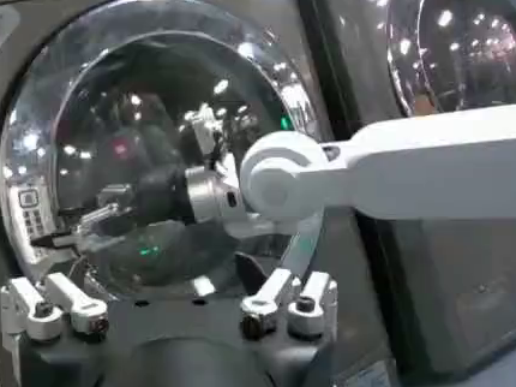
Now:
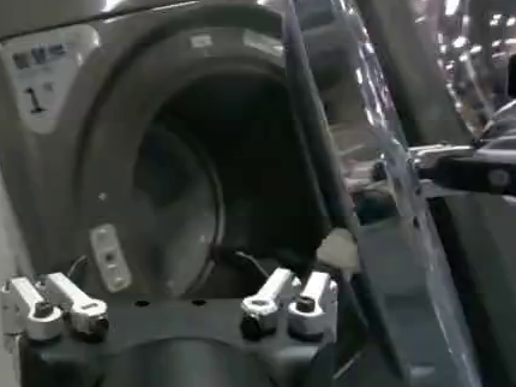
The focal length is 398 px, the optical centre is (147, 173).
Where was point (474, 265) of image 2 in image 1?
[400, 251]
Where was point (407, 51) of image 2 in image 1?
[353, 39]
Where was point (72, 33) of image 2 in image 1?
out of view
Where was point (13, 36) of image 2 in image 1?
out of view
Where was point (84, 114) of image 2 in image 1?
[2, 90]
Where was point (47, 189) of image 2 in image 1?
out of view
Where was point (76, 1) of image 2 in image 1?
out of view
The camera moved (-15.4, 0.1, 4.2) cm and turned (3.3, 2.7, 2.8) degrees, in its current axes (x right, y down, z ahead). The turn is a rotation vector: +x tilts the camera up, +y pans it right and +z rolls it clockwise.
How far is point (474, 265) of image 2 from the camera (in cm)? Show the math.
Same point in image 1: (400, 251)
Lens distortion: small
Corrected for the turn = (400, 251) rotated by (-3.3, -2.7, -2.8) degrees = (381, 261)
Disparity in x = 381 - 474 = -93 px
Pixels from centre = 381 - 147 = 234 px
Depth = (focal length · move right - pixels from centre · move ahead) / disparity = (398 · (-15.4) - 234 · 4.2) / (-93) = (-6129.2 - 982.8) / (-93) = -7112 / (-93) = 76.5 cm
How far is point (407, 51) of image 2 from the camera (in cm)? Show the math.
Same point in image 1: (353, 39)
Lens distortion: small
Corrected for the turn = (353, 39) rotated by (-3.3, -2.7, -2.8) degrees = (320, 58)
Disparity in x = 320 - 407 = -87 px
Pixels from centre = 320 - 147 = 173 px
Depth = (focal length · move right - pixels from centre · move ahead) / disparity = (398 · (-15.4) - 173 · 4.2) / (-87) = (-6129.2 - 726.6) / (-87) = -6855.8 / (-87) = 78.8 cm
